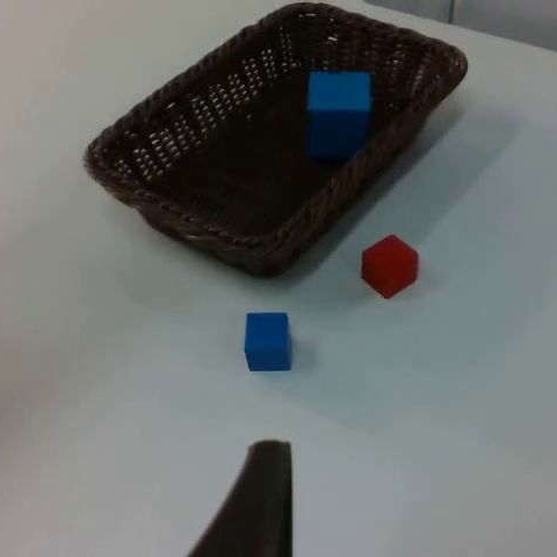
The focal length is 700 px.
**Roughly how long would you say the large blue block near (339, 113) is?**
7.0 cm

**How do the small blue block near (267, 341) and the large blue block near (339, 113) compare, which is closer to the camera?**
the small blue block

**how wide would u say the red block near (389, 265) is**
4.1 cm

**What's the spatial distance between the large blue block near (339, 113) and the red block near (389, 265)?**
14.2 cm

**Grasp planning: width of the small blue block near (267, 341)?**
2.9 cm

**the large blue block near (339, 113) how wide**
4.9 cm

**Determine the distance from the small blue block near (267, 341) to the whole basket near (202, 226).**
9.6 cm

